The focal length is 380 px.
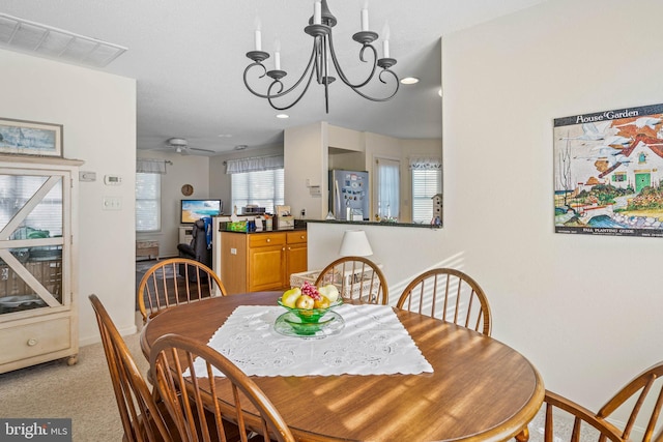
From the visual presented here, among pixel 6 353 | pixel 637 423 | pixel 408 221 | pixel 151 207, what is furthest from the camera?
pixel 151 207

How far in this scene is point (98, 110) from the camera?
130 inches

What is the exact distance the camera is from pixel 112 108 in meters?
3.37

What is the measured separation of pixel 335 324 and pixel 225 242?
362 centimetres

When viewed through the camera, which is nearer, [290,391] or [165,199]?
[290,391]

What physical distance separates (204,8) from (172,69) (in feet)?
3.86

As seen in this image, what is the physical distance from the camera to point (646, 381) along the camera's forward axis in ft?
3.24

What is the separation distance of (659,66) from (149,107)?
4608 mm

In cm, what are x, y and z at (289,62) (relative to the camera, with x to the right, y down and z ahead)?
(-34, -127, 307)

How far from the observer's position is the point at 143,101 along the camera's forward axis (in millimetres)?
4277

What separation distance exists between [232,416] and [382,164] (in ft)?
19.0

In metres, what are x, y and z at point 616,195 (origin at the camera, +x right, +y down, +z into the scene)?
(1.47, -0.13, 1.97)

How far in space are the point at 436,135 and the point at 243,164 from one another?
155 inches

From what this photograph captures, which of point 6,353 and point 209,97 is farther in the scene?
point 209,97

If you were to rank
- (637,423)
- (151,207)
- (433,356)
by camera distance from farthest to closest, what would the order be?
(151,207), (637,423), (433,356)

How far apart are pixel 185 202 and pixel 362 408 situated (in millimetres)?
8352

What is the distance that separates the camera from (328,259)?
356cm

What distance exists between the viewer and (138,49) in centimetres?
282

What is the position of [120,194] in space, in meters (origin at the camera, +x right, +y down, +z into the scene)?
(-1.90, -0.24, 3.45)

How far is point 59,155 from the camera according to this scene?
10.1 feet

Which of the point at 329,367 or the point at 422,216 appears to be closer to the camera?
the point at 329,367

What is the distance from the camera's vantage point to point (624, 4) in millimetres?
1958

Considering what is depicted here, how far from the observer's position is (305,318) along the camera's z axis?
55.3 inches
